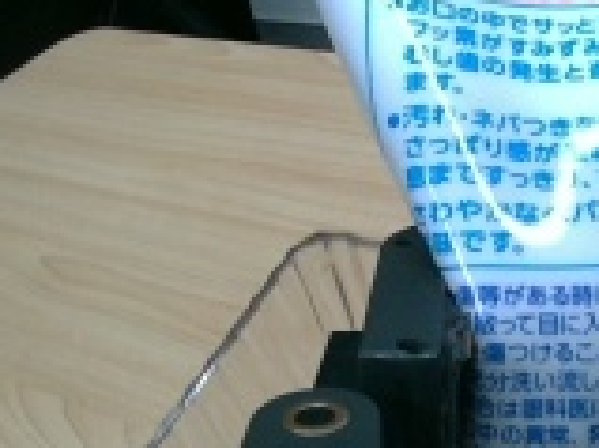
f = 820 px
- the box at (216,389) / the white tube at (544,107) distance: 21 centimeters
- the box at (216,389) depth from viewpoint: 28 centimeters
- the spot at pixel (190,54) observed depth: 49 centimeters
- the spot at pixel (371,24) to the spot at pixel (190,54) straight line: 40 centimeters
